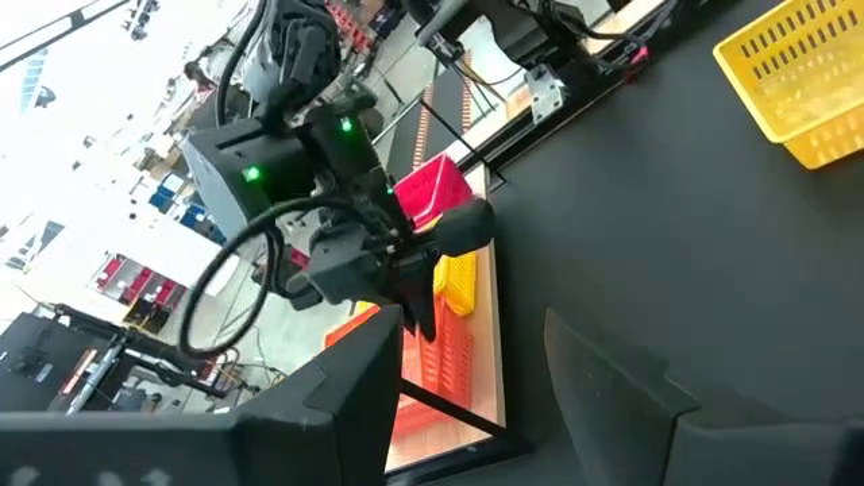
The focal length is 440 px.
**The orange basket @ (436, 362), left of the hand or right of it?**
Left, no doubt.

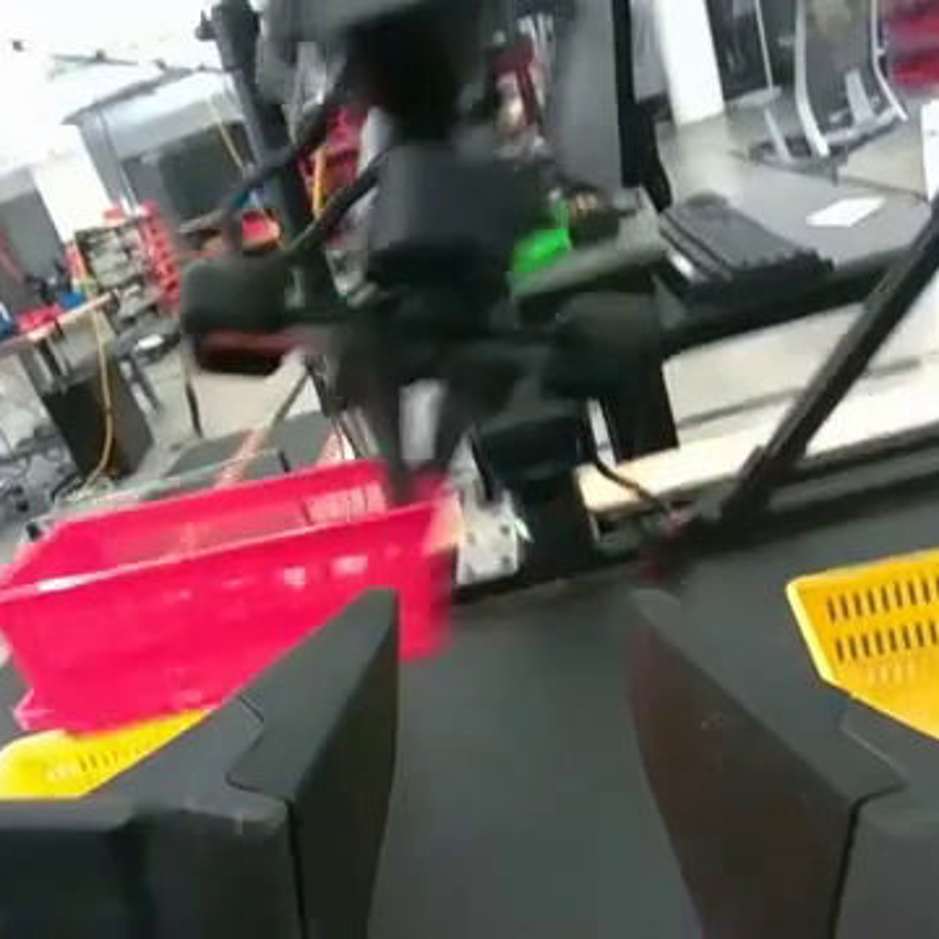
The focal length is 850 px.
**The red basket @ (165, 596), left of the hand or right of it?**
Left, no doubt.

